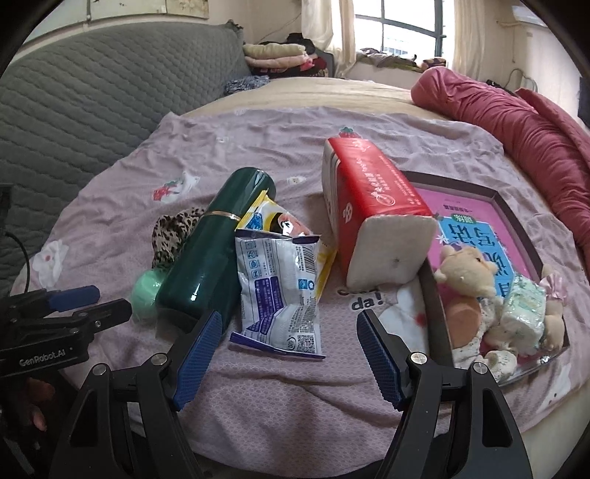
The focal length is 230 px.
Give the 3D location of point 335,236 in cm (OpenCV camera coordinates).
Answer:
(4.7, -1.6, 23.8)

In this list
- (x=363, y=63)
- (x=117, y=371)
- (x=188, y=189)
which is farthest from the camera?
(x=363, y=63)

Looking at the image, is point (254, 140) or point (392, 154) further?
point (254, 140)

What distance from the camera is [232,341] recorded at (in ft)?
0.56

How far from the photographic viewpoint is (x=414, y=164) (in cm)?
36.8

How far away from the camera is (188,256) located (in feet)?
0.57

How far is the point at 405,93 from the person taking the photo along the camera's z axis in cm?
105.7

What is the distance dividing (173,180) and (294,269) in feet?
1.10

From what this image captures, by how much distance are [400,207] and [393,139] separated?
39.9 centimetres

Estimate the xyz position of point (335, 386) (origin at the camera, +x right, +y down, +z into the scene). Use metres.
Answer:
(0.035, 0.106, 0.154)

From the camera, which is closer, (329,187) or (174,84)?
(329,187)

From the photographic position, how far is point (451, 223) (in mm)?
261

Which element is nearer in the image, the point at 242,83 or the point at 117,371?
the point at 117,371

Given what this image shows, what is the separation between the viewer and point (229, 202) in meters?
0.22

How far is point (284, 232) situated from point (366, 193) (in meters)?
0.09

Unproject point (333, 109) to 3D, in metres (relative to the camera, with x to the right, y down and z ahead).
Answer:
(0.123, -0.417, 0.563)

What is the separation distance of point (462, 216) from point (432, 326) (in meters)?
0.20

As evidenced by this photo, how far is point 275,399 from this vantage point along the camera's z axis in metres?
0.15

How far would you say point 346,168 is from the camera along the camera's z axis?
20.9 cm

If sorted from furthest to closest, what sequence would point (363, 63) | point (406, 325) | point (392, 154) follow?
point (363, 63) → point (392, 154) → point (406, 325)

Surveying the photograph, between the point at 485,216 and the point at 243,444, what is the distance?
441mm

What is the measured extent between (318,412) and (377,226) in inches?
5.92

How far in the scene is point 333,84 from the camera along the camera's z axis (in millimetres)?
1104
